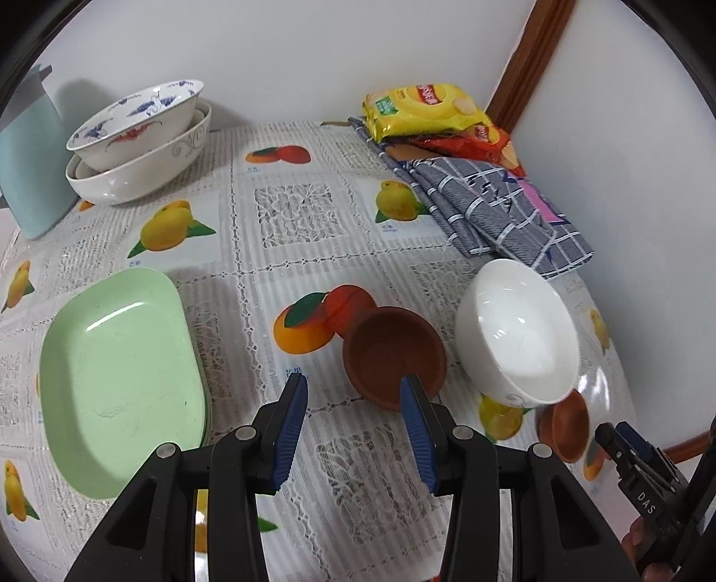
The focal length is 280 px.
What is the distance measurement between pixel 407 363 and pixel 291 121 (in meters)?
0.41

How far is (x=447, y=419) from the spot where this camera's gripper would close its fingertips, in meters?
0.06

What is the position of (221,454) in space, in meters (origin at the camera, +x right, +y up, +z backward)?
(-0.038, -0.041, -0.064)

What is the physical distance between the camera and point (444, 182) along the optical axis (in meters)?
0.26

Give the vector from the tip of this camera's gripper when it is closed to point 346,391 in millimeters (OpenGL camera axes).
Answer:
(-5, -19, -52)

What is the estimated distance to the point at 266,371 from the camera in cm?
17.7

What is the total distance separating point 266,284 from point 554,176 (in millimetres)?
591

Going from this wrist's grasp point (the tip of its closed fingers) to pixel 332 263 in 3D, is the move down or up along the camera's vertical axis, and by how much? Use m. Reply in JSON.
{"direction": "up", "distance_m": 0.076}

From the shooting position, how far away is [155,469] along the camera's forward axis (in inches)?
2.11

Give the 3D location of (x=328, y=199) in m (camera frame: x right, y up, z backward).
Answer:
(-0.026, 0.117, -0.270)

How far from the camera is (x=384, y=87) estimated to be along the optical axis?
1.190ft

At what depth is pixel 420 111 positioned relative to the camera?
0.30m

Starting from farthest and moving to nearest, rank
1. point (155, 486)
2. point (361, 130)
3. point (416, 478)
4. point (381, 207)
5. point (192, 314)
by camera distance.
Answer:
point (361, 130)
point (381, 207)
point (192, 314)
point (416, 478)
point (155, 486)

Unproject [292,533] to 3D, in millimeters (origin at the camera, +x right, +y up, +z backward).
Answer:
(-38, -138, -128)

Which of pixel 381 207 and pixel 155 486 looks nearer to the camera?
pixel 155 486

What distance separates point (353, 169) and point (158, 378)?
0.30 metres

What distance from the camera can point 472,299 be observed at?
0.17m

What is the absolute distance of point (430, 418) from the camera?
8.4cm

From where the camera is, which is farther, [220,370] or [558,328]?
[558,328]

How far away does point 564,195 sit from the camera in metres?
0.40

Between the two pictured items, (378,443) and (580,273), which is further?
(580,273)

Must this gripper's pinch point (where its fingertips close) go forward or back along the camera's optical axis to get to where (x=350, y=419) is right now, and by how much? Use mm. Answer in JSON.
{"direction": "forward", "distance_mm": 43}

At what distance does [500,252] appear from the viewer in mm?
240

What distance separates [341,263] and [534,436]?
236 mm

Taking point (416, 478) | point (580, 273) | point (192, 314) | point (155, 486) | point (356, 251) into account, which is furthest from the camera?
point (580, 273)

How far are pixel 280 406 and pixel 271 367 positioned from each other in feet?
0.30

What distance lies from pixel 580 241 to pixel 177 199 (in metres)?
0.53
